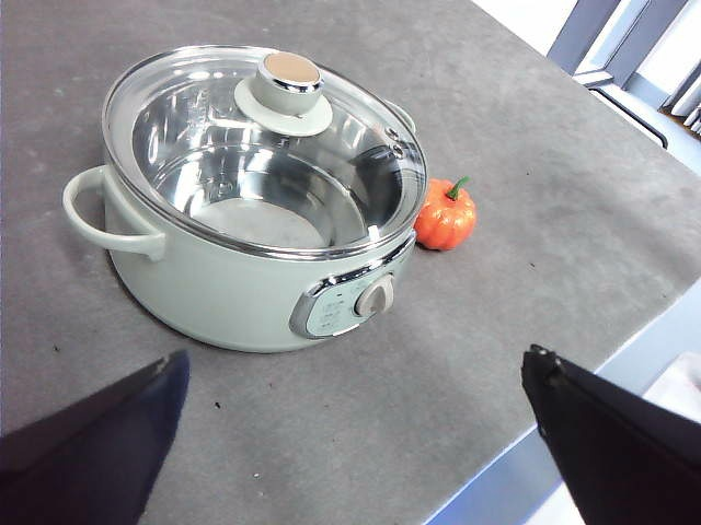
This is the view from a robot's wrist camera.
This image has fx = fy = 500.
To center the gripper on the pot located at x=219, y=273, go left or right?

Left

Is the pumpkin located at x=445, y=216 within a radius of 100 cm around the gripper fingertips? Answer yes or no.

Yes

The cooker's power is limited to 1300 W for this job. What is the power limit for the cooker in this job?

The cooker's power limit is 1300 W.

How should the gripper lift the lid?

Grip the knob on top and lift straight up.

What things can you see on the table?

There is a pale green electric pot with a glass lid and a small orange pumpkin.

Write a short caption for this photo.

Lidded electric pot and toy pumpkin on a grey table

